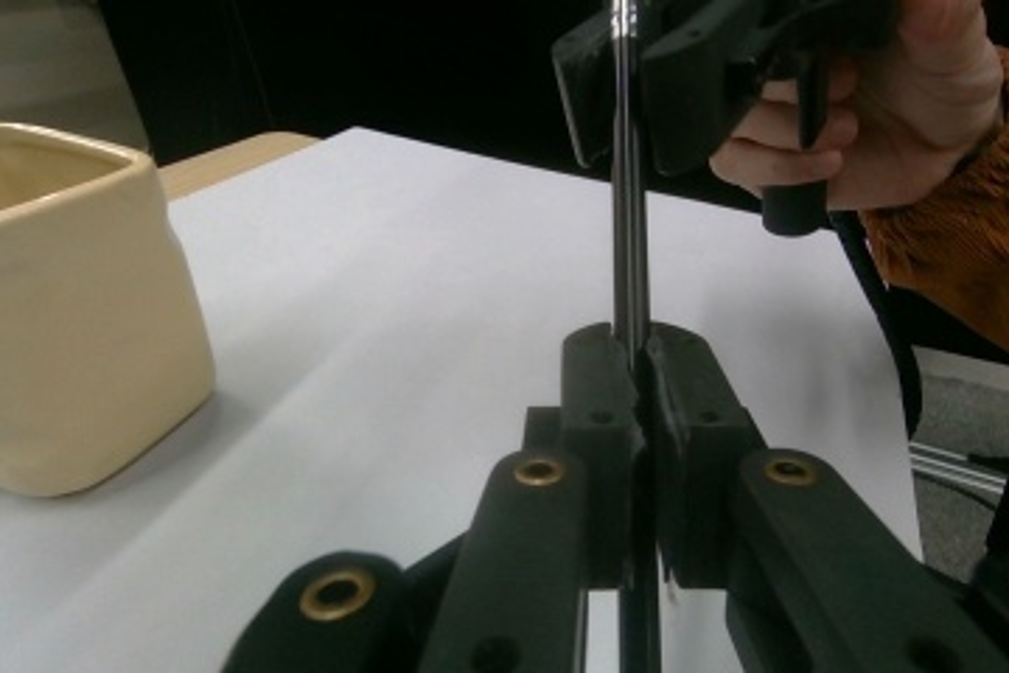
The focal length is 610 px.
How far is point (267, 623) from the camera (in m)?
0.053
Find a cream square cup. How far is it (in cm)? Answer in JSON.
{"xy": [93, 357], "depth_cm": 20.9}
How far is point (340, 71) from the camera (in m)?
1.102
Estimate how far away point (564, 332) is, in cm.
35.1
